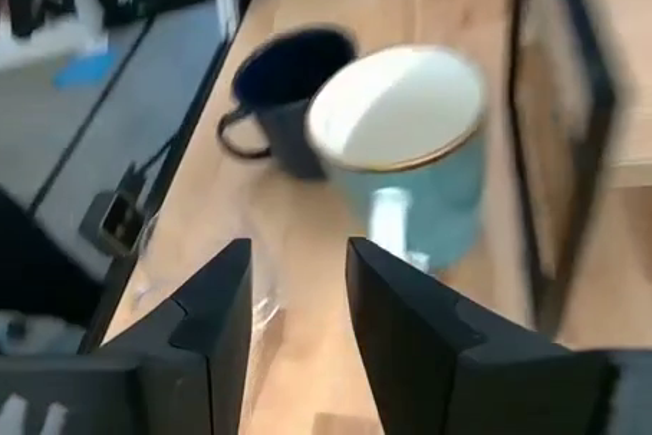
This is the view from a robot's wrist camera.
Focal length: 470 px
Q: Drawing a vertical divider line midway between the black mug at 282,89 and the white-lined mug at 410,148, which side of it is the black mug at 282,89 on, right or left?
A: left
Q: From the camera's view, is the claim 'the black mug at 282,89 is not right of the white-lined mug at 410,148' mistaken?
A: no
Q: To touch the white-lined mug at 410,148, would the camera have to travel farther than the black mug at 282,89 is from it?
A: no
Q: If you ran a tape measure from the lens to each object, which of the white-lined mug at 410,148 or the black mug at 282,89 would give the smaller reading?
A: the white-lined mug
